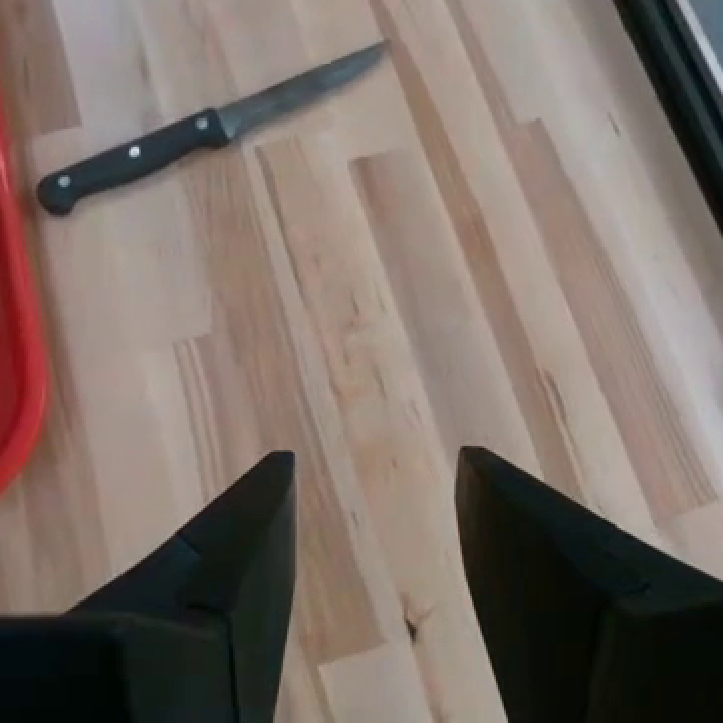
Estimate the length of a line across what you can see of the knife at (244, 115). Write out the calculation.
Real size: about 20.5 cm
Opposite edges: (39, 202), (380, 59)
Apparent size = sqrt((380 - 39)^2 + (202 - 59)^2) = 370 px
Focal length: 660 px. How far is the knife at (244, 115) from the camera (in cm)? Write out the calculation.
Depth = focal length * real size / apparent size = 660 * 20.5 / 370 = 36.6 cm
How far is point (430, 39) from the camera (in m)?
0.378
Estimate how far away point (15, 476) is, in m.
0.302
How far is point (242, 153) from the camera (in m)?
0.360
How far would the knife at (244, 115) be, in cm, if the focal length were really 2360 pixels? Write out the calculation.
Depth = focal length * real size / apparent size = 2360 * 20.5 / 370 = 130.8 cm
